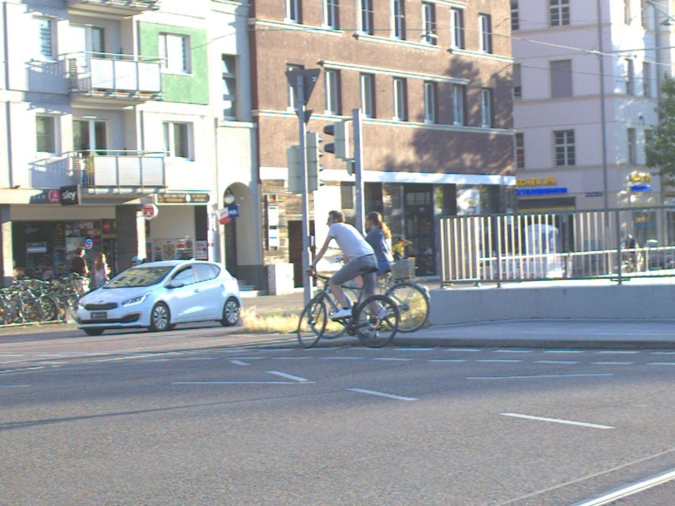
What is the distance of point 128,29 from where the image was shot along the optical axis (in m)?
61.3

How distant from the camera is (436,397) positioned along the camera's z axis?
17.7m

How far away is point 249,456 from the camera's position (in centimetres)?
1350

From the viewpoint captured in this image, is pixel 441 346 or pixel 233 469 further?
pixel 441 346

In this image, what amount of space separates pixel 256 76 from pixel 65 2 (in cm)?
1075

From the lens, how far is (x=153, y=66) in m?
59.8

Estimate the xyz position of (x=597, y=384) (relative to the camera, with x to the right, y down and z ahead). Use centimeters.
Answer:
(246, 124, 1876)

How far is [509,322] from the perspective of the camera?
29356 millimetres

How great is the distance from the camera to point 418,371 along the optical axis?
68.4ft

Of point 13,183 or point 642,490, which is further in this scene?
point 13,183

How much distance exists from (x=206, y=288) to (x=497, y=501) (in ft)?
97.4

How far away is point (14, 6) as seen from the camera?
183 feet

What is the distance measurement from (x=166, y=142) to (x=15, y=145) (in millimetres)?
7148

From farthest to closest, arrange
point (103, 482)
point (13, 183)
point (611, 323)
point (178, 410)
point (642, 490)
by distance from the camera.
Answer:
point (13, 183), point (611, 323), point (178, 410), point (103, 482), point (642, 490)

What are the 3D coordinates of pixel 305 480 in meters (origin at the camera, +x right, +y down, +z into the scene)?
(-0.20, 1.39, 12.16)

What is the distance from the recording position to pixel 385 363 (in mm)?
22367

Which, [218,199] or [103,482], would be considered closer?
[103,482]

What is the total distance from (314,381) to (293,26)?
49178mm

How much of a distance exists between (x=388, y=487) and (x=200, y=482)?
1.24 metres

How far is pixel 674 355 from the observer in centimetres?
2272

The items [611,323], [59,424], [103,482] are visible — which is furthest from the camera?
[611,323]

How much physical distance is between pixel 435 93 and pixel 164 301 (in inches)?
1556

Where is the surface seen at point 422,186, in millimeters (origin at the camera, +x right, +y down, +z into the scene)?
(3439, -2676, 79774)
